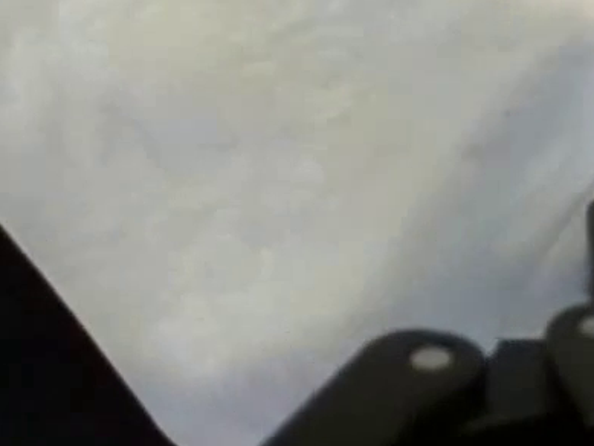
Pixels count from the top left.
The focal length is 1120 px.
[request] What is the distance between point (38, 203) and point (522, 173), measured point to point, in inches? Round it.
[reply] I get 3 in.
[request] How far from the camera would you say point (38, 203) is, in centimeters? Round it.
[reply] Roughly 18 cm.
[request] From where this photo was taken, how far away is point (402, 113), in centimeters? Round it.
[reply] It's about 16 cm away.
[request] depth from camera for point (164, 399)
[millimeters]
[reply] It's roughly 193 mm from the lens.
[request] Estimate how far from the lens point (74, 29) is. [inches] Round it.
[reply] It's about 7 in away.
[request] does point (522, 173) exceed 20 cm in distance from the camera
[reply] nope
